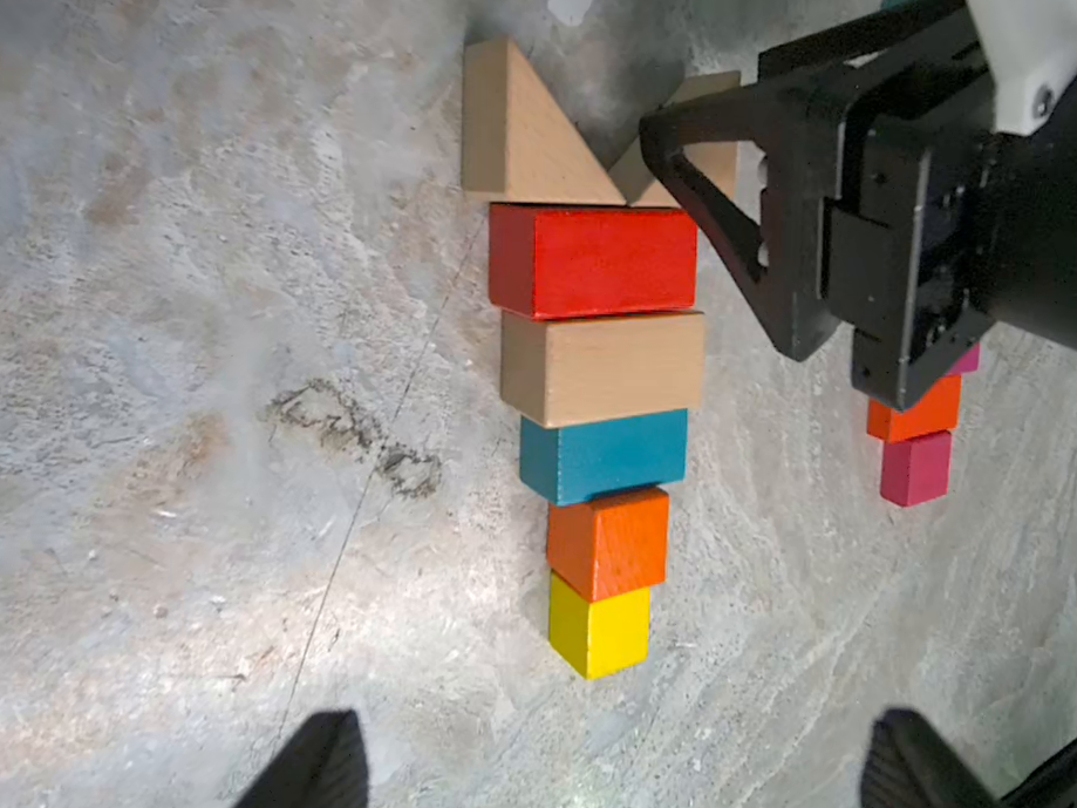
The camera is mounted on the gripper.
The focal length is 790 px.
(1) If a grasp were aimed at the exact centre of this view, on which side of the pink cube at (915, 464) would the gripper close, right or left?
Solution: left
(2) If you extend the line from the pink cube at (915, 464) through the orange cube at (602, 537) beyond the orange cube at (602, 537), does it keep heading right or left horizontally?
Solution: left
